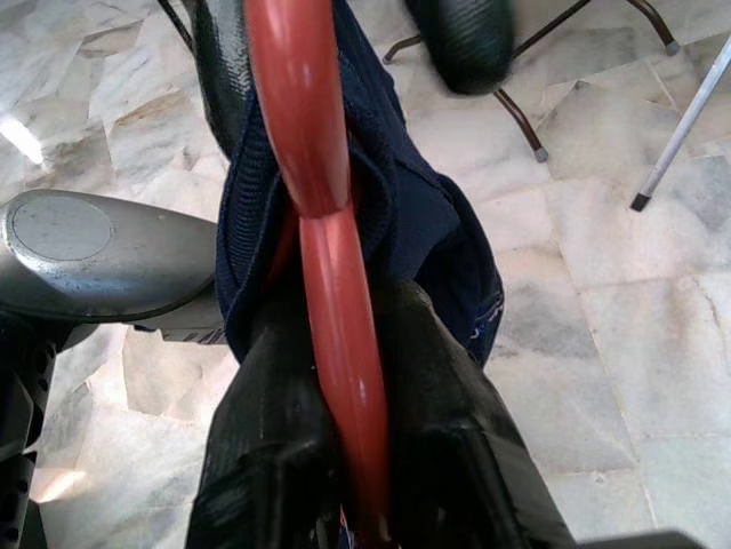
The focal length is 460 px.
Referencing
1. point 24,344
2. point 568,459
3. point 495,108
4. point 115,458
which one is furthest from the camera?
point 495,108

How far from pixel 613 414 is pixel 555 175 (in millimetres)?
495

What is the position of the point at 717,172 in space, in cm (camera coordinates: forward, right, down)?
(86.8, 67.0, -18.1)

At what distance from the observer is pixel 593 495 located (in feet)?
2.199

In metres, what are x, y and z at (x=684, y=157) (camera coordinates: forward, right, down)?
(0.903, 0.632, -0.218)

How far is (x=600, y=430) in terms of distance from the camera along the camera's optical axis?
2.334ft

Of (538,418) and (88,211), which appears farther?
(538,418)

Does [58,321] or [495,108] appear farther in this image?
[495,108]

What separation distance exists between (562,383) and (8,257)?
2.496 ft

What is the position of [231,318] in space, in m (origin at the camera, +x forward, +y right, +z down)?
(0.083, -0.024, 0.009)

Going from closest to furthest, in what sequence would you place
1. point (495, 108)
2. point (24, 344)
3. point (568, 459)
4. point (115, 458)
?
point (24, 344) < point (568, 459) < point (115, 458) < point (495, 108)

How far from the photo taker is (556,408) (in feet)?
2.448

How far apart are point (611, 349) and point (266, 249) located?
0.829m

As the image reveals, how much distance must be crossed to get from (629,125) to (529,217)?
31.1cm

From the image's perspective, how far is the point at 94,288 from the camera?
0.255 meters

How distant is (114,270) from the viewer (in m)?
0.259

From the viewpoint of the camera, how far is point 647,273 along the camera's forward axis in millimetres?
812

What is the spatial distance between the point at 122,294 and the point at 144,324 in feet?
0.090

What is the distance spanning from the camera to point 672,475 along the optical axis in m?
0.655

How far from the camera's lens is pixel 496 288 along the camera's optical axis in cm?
18.7

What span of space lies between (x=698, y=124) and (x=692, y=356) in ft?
1.655

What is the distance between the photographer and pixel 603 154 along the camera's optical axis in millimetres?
959

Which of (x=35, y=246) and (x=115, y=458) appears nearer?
(x=35, y=246)
